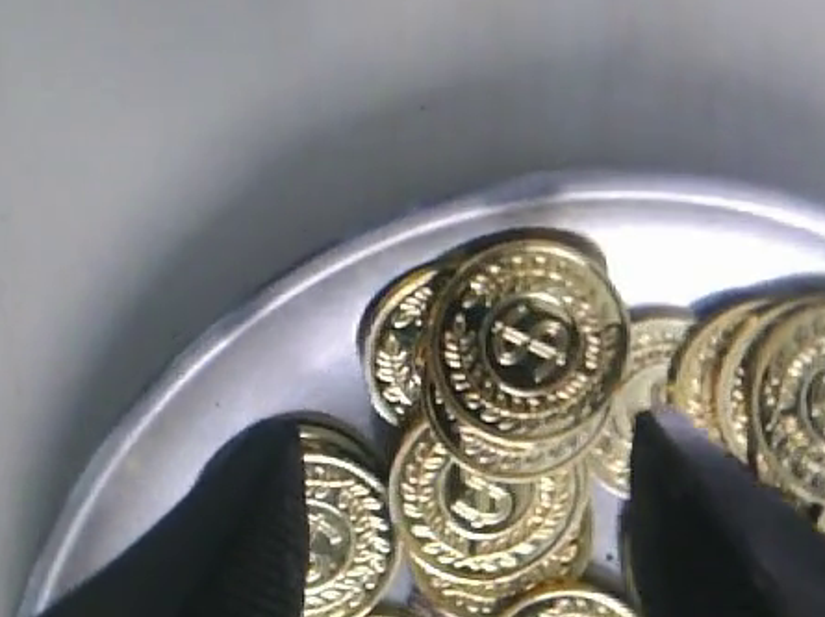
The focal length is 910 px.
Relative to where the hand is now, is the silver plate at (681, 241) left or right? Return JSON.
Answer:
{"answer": "right"}
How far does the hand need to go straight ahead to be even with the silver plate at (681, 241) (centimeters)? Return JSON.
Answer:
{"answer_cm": 4.5}
